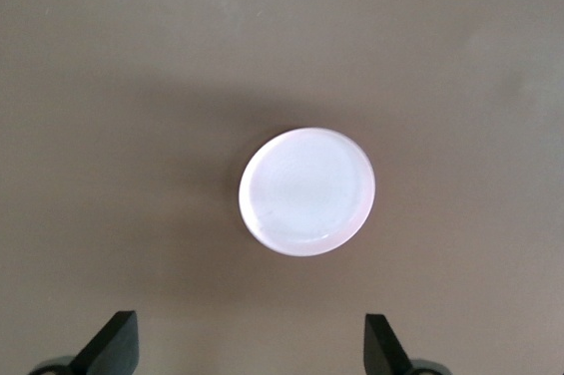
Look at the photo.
Measured sideways from the fingers, the position of the white plate at 307,186 is 5.2 cm to the right.
The TCP, moving up or down in the tool frame to center on the white plate at 307,186, needs to go 1.2 cm up.
Ignoring sideways offset, the white plate at 307,186 is ahead of the fingertips along the gripper's pointing direction by 36.7 cm.
